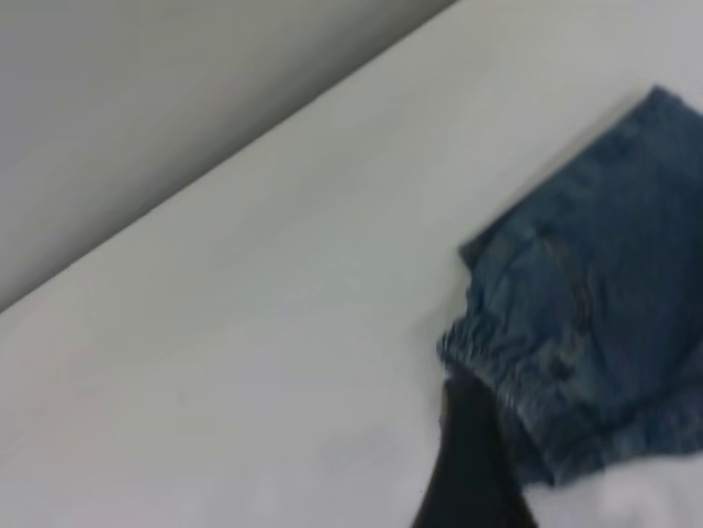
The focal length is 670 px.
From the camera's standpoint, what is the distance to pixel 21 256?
1.821ft

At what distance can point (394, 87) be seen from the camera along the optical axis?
0.547m

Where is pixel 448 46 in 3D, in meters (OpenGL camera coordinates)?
(0.072, 0.179, -0.542)

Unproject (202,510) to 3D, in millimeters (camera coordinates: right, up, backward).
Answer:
(-114, -175, -493)

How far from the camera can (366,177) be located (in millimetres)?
536

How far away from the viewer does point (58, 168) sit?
490 millimetres

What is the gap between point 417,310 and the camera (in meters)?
0.500

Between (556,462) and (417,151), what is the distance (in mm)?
252

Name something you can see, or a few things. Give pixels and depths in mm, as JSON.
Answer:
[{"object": "grey wall", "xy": [165, 110], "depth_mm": 495}, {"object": "pants", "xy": [614, 275], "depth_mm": 462}]

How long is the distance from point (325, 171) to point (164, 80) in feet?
0.461

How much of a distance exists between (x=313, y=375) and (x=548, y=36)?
31.8 cm

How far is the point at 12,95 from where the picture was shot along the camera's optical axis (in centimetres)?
41.4

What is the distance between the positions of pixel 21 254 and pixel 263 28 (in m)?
0.271

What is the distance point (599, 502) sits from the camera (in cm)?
46.0

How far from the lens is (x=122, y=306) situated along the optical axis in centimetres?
55.5
